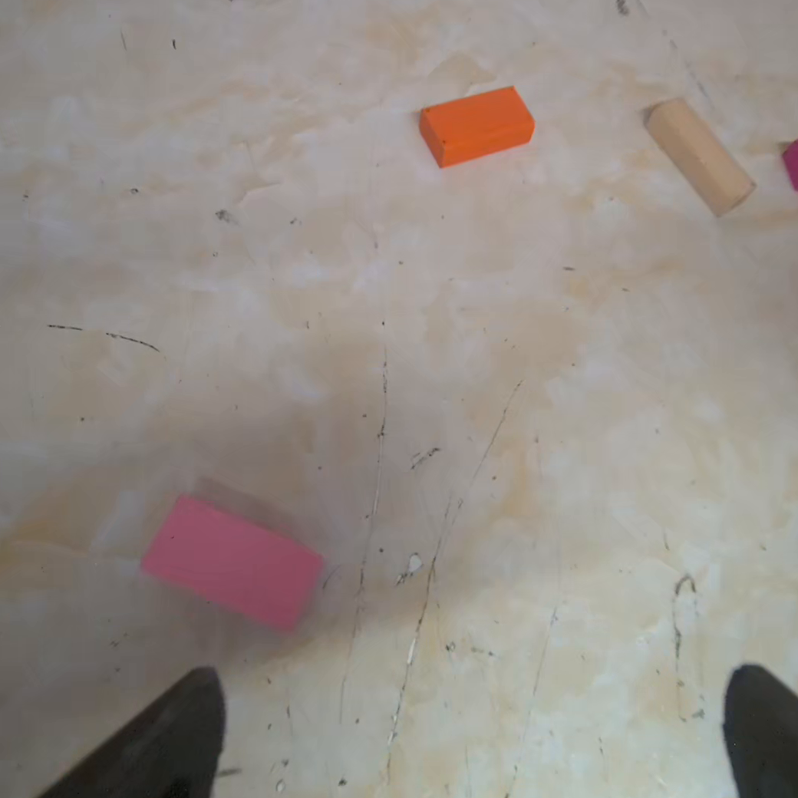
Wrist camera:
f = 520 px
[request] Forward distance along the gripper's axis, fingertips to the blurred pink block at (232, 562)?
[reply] Still 92 mm.
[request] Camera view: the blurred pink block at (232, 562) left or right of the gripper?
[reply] Going by the photo, left.
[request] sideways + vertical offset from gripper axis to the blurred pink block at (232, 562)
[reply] Move the gripper 93 mm to the left and 54 mm down.
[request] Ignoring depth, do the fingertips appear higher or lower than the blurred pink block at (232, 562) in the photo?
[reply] In the photo, the fingertips appear lower than the blurred pink block at (232, 562).
